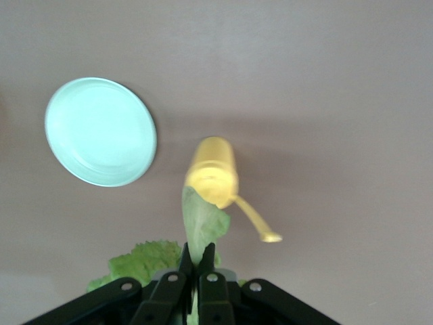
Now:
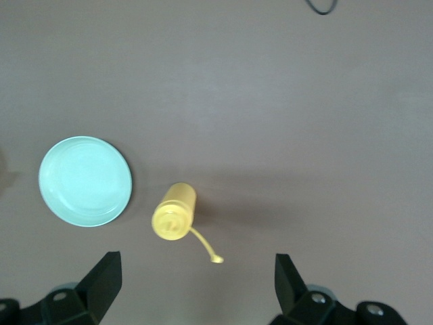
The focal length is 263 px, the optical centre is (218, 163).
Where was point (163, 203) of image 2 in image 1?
[199, 164]
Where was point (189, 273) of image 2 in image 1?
[221, 237]
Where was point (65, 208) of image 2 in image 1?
[80, 165]
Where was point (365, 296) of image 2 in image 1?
[418, 266]
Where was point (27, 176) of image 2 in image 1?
[33, 127]
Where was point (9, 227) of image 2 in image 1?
[21, 184]
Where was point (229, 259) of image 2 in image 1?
[267, 224]
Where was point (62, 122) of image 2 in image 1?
[67, 60]
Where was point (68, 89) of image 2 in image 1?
[70, 15]
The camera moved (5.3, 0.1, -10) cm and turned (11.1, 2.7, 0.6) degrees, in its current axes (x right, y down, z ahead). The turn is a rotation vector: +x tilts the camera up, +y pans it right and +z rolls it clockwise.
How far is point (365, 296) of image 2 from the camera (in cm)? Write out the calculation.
Match in image 1: (418, 266)
Lens distortion: small
With the camera's turn undone = (418, 266) rotated by (-11.1, -2.7, -0.6) degrees = (419, 323)
Parallax in x = 419 − 365 = 54 px
Pixels from centre = 419 − 218 = 201 px
Depth = (focal length × move right − pixels from centre × move ahead) / parallax = (263 × 5.3 − 201 × (-10)) / 54 = (1393.9 − (-2010)) / 54 = 3403.9 / 54 = 63.0 cm
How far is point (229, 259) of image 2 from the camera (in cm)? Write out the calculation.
Match in image 1: (267, 224)
Lens distortion: small
With the camera's turn undone = (267, 224) rotated by (-11.1, -2.7, -0.6) degrees = (258, 280)
Parallax in x = 258 − 229 = 29 px
Pixels from centre = 258 − 218 = 40 px
Depth = (focal length × move right − pixels from centre × move ahead) / parallax = (263 × 5.3 − 40 × (-10)) / 29 = (1393.9 − (-400)) / 29 = 1793.9 / 29 = 61.9 cm
